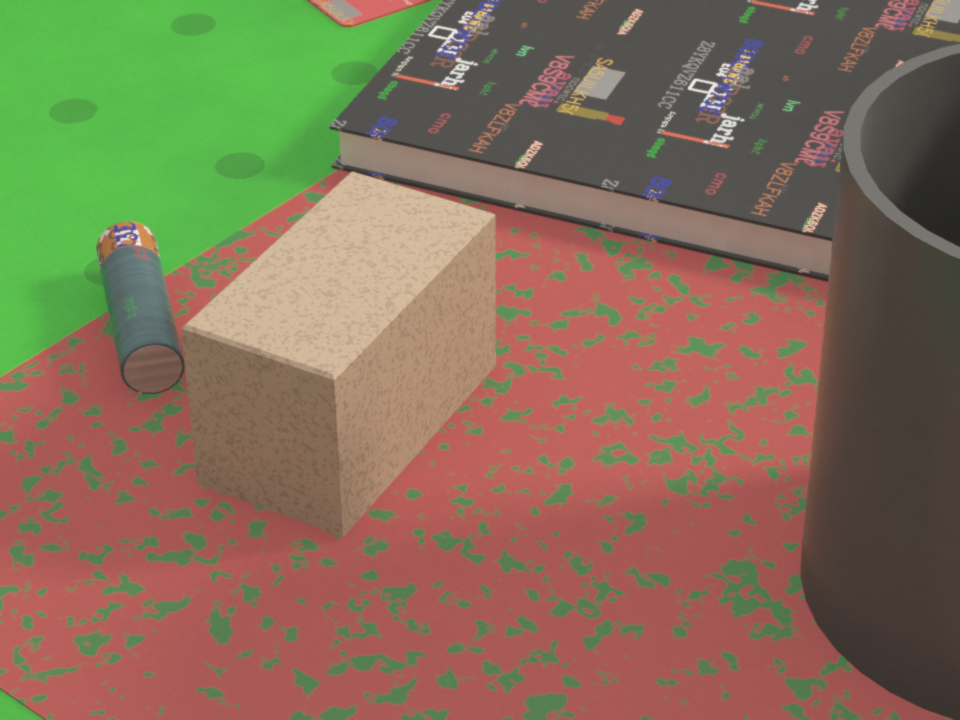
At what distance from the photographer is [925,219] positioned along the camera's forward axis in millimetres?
468

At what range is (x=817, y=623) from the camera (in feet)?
1.542

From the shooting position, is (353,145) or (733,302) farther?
(353,145)

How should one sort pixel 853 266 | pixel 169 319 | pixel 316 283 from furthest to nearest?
pixel 169 319 > pixel 316 283 > pixel 853 266

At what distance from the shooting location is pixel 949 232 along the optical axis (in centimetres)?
47.3

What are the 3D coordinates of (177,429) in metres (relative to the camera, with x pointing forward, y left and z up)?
(0.521, 0.066, -0.015)

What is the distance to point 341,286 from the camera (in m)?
0.490

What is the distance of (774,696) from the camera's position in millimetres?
455

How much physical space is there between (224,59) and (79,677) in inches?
9.42

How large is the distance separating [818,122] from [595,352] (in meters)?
0.099

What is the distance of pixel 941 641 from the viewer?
0.440m

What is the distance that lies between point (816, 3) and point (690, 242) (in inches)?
4.21

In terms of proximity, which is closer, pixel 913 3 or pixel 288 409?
pixel 288 409

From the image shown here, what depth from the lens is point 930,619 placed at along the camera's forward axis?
0.439 m

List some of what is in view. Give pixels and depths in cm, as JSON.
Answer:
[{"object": "box", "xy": [342, 351], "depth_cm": 47.2}]

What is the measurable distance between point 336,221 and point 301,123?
0.120 meters

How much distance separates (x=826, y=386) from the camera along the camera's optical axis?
0.445 meters

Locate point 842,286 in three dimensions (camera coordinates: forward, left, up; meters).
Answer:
(0.427, -0.065, 0.013)
